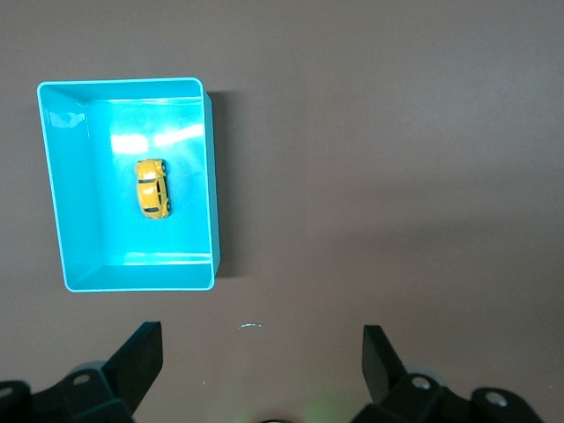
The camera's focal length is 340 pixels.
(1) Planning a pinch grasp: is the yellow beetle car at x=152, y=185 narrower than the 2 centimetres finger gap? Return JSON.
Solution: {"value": false}
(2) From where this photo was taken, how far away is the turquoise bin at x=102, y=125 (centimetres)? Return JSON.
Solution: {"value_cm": 60}
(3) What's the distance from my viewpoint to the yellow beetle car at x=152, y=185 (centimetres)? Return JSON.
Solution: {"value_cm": 58}
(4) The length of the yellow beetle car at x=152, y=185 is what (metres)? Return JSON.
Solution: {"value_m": 0.10}
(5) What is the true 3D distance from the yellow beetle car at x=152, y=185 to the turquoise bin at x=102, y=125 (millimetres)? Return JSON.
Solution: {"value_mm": 143}
